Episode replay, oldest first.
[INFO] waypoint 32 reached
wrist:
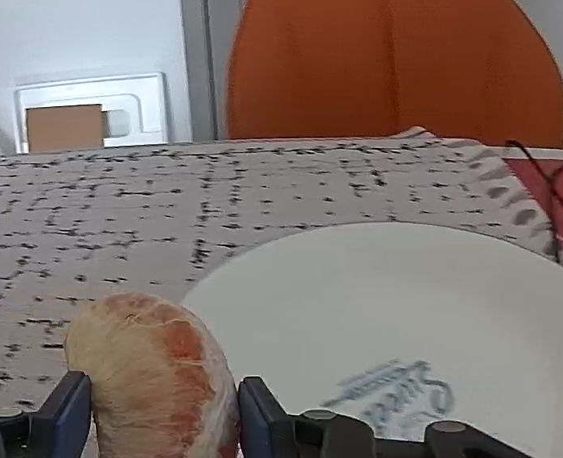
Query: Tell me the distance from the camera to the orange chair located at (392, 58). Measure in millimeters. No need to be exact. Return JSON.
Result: {"value_mm": 801}
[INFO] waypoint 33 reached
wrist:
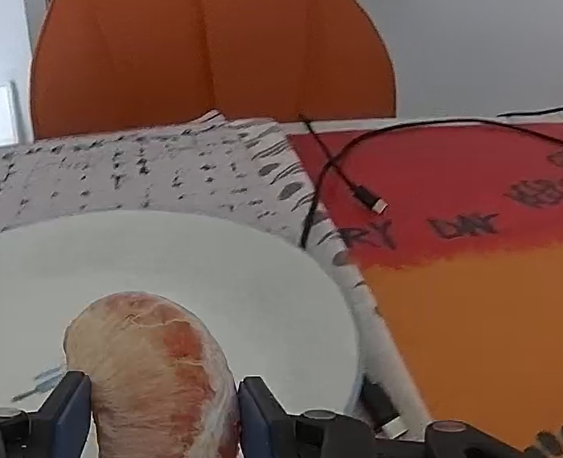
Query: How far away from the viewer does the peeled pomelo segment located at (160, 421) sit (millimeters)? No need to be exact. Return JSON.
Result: {"value_mm": 121}
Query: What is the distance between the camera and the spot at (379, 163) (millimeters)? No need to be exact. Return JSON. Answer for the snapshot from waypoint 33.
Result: {"value_mm": 473}
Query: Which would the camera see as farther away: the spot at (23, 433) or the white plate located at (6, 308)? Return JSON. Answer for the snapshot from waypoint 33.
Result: {"value": "white plate located at (6, 308)"}
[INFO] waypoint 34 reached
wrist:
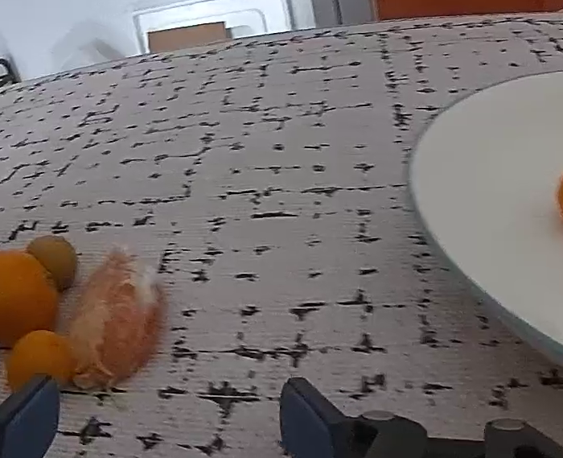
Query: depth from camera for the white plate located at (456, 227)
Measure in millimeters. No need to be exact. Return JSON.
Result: {"value_mm": 199}
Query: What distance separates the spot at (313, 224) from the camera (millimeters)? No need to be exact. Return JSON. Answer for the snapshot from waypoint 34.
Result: {"value_mm": 263}
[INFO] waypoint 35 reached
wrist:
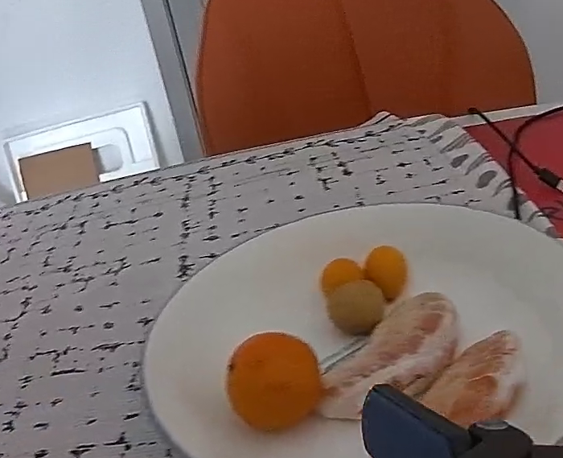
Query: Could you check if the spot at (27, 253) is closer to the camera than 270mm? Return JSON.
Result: {"value": false}
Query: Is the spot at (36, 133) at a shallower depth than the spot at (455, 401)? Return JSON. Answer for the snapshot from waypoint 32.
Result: {"value": false}
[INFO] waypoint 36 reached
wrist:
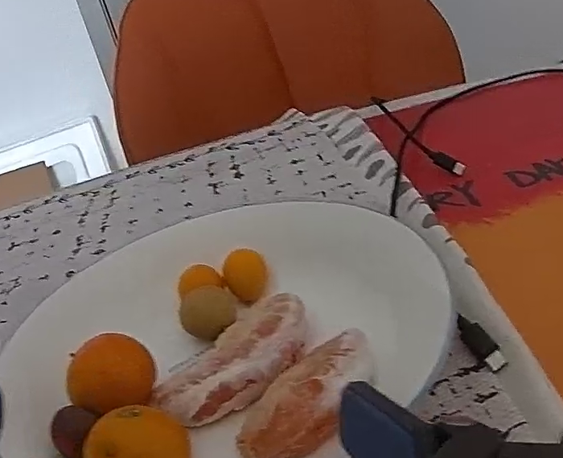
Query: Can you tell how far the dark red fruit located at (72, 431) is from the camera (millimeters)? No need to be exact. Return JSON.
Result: {"value_mm": 216}
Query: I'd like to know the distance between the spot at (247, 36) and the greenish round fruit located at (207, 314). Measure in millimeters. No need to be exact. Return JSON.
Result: {"value_mm": 607}
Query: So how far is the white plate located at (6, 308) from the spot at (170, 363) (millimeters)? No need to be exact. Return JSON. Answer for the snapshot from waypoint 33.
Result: {"value_mm": 166}
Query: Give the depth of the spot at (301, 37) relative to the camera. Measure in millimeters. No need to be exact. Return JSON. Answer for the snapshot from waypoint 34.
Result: {"value_mm": 497}
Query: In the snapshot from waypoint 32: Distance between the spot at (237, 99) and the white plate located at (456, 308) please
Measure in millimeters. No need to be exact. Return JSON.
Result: {"value_mm": 471}
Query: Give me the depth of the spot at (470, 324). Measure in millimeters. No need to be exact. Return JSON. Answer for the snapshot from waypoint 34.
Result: {"value_mm": 201}
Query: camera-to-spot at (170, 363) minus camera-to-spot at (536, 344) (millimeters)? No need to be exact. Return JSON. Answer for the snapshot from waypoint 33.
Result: {"value_mm": -143}
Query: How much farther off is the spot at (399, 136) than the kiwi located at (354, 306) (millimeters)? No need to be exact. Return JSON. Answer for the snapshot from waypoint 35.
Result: {"value_mm": 233}
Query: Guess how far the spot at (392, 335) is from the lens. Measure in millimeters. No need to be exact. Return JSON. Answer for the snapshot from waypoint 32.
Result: {"value_mm": 285}
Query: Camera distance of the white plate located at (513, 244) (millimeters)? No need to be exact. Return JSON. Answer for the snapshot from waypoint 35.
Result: {"value_mm": 291}
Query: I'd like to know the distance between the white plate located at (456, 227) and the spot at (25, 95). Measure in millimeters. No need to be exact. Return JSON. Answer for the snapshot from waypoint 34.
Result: {"value_mm": 458}
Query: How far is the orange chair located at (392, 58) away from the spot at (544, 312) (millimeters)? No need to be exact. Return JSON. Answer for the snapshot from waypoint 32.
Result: {"value_mm": 599}
